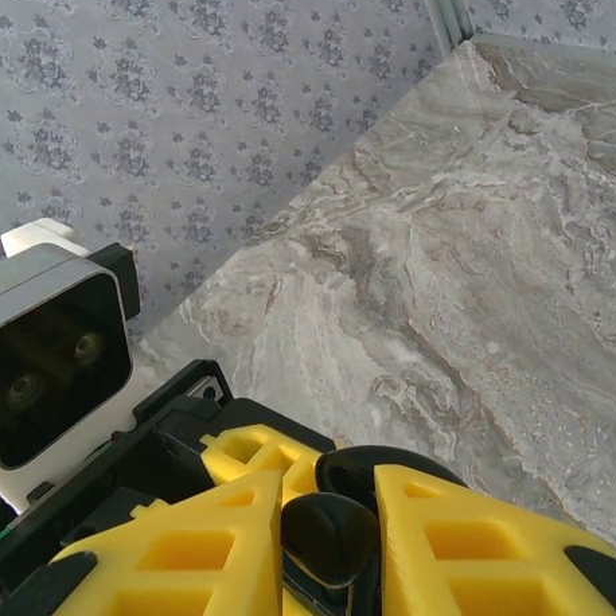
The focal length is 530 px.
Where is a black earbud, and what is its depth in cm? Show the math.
Pixel: (328, 546)
Opposite edges: (301, 570), (351, 499)
Size in the image = sqrt((351 - 301)^2 + (570 - 499)^2) = 87 px
True size ≈ 1.5 cm
Distance from the camera = focal length * true size / size in the image = 530 * 1.5 / 87 = 9.1 cm
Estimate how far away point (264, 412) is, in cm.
16.4
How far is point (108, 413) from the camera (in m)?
0.167
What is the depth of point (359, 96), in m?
0.752
